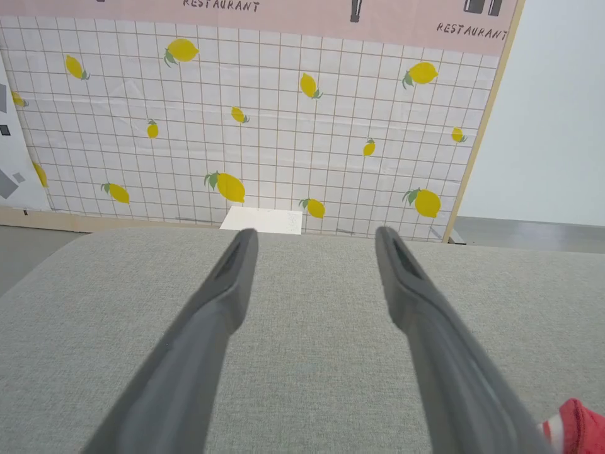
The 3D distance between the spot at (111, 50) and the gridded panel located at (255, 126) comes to 15.6 in.
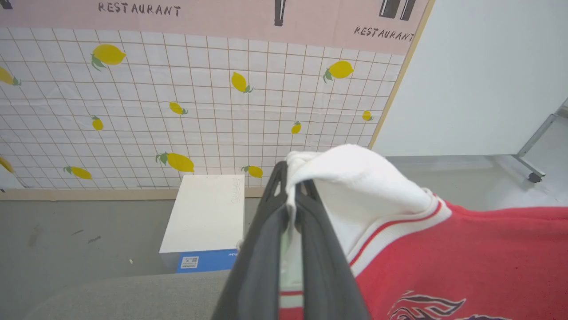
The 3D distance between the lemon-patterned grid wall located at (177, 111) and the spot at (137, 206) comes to 18.5 in.
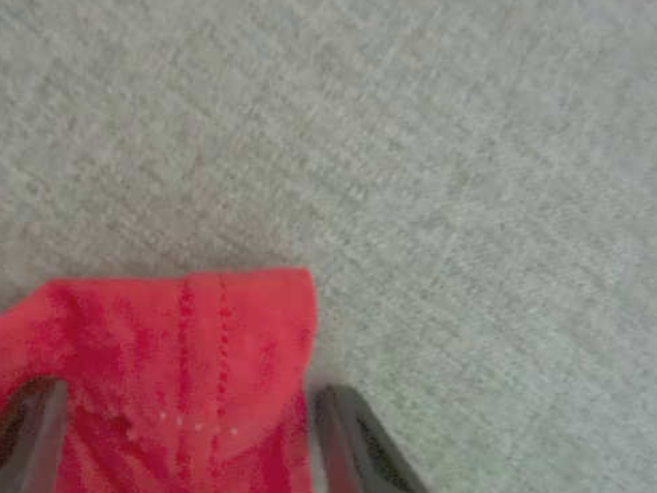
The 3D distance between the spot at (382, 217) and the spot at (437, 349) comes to 0.9 in.
